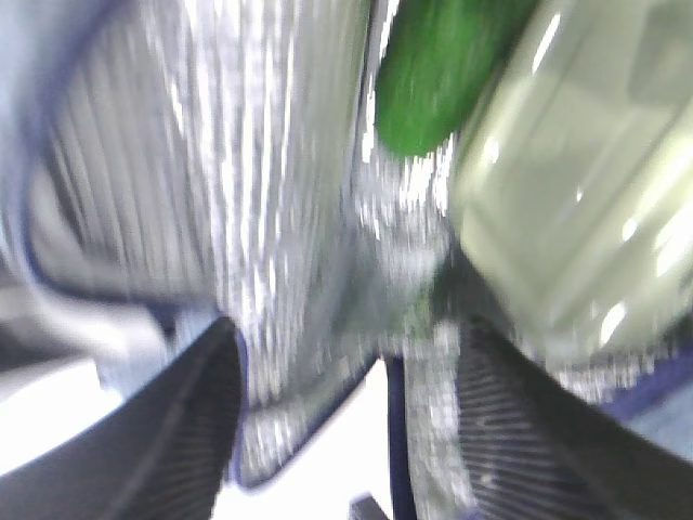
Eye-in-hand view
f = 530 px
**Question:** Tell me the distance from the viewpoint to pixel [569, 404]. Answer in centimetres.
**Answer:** approximately 8.1 cm

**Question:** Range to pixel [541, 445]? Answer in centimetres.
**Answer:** approximately 7.3 cm

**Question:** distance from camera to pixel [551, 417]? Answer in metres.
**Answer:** approximately 0.079 m

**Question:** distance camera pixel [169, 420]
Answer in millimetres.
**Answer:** approximately 77 mm

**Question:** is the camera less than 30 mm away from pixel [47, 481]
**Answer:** nope

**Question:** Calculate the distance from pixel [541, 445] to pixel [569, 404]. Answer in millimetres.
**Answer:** approximately 11 mm

